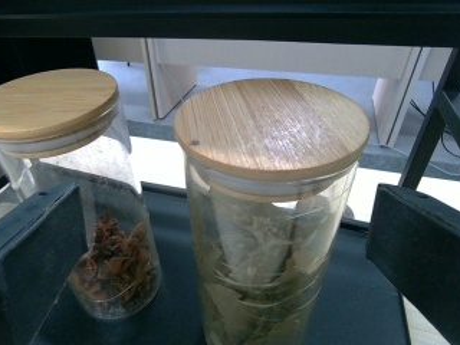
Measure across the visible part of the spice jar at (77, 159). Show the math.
Physical span: about 16.4 cm
Endpoints: (26, 76), (157, 289)
Span in the image = sqrt((157 - 26)^2 + (289 - 76)^2) = 250 px
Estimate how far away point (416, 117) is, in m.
1.67
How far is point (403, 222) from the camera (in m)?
0.08
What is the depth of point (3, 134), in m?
0.12
